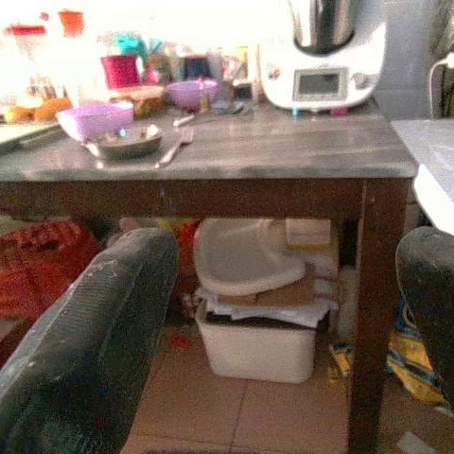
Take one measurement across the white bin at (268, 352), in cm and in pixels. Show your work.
Real size ≈ 30.9 cm
Endpoints: (202, 338), (312, 362)
Size in the image = sqrt((312 - 202)^2 + (362 - 338)^2) = 113 px
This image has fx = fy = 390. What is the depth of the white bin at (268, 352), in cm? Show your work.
Distance = focal length * real size / size in the image = 390 * 30.9 / 113 = 106.6 cm
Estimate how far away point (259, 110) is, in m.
0.99
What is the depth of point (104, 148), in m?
0.63
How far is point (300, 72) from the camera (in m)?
0.91
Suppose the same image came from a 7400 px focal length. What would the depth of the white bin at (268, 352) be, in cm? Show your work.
Distance = focal length * real size / size in the image = 7400 * 30.9 / 113 = 2023.5 cm
